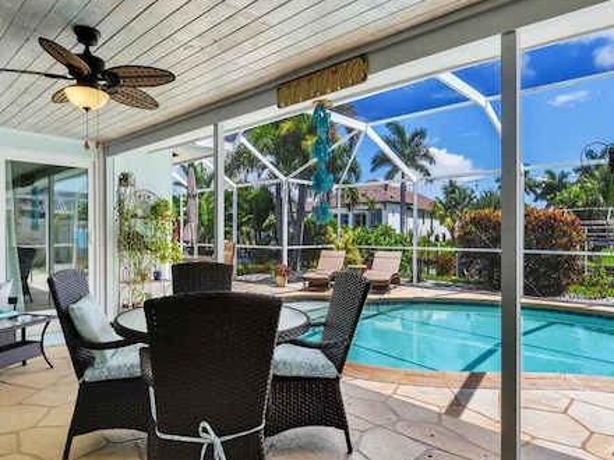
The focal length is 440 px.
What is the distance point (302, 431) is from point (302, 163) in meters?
9.76

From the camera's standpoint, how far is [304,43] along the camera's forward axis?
9.71 ft

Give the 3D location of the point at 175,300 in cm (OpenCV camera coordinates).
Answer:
(-49, 26, 158)

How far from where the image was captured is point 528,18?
232cm

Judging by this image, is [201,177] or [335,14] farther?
[201,177]

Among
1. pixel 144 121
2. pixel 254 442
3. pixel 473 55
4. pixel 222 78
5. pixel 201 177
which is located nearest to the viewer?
pixel 254 442

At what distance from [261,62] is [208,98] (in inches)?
41.7

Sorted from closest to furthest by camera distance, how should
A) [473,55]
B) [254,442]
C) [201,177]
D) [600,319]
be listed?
[254,442], [473,55], [600,319], [201,177]

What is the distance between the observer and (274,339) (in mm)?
1761

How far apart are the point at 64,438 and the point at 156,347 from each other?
1607 millimetres

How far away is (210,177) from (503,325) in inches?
497

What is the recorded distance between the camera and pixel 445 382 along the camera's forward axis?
12.4ft

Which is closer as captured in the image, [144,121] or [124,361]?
[124,361]

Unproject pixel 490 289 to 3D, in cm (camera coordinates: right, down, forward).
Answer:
(383, 126, 960)

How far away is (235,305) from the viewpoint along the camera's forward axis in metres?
1.66

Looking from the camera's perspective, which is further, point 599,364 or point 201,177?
point 201,177

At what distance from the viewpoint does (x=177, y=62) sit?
126 inches

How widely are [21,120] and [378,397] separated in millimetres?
4840

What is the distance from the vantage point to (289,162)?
495 inches

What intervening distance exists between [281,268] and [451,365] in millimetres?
5034

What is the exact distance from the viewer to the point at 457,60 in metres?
2.96

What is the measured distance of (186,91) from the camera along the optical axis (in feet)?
12.7

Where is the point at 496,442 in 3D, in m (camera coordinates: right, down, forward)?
(1.13, 1.29, 2.75)
